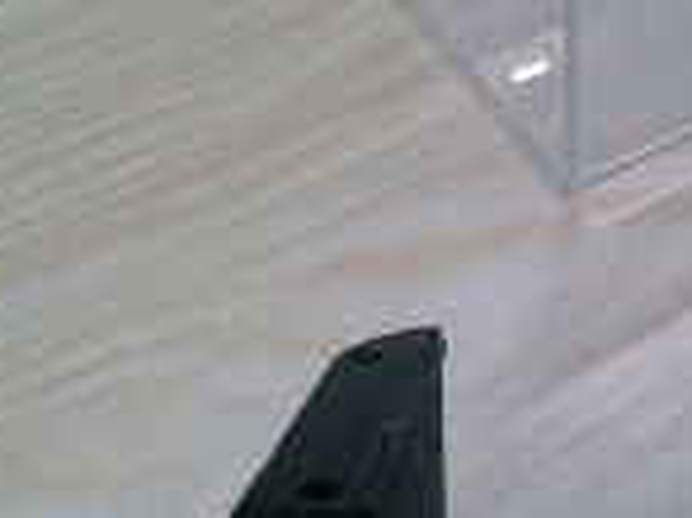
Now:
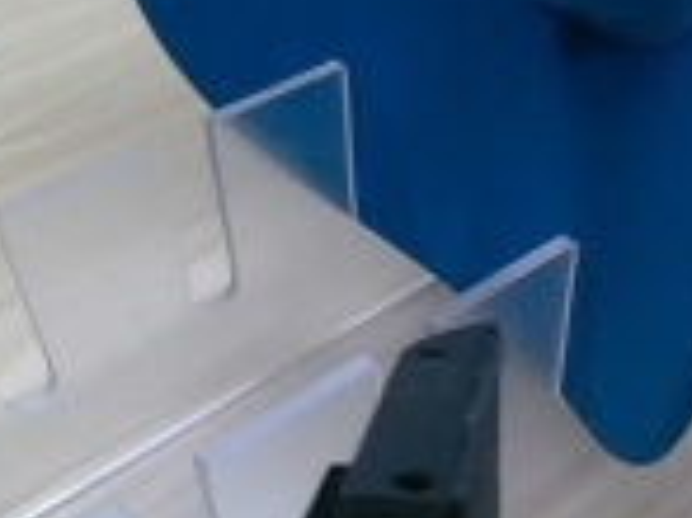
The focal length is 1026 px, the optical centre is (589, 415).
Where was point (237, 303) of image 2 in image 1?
out of view
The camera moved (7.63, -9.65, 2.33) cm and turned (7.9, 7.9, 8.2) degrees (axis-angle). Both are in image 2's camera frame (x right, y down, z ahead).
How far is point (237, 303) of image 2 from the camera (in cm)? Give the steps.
Same point in image 1: out of view, so can't triangulate
Depth by eye: about 21.0 cm
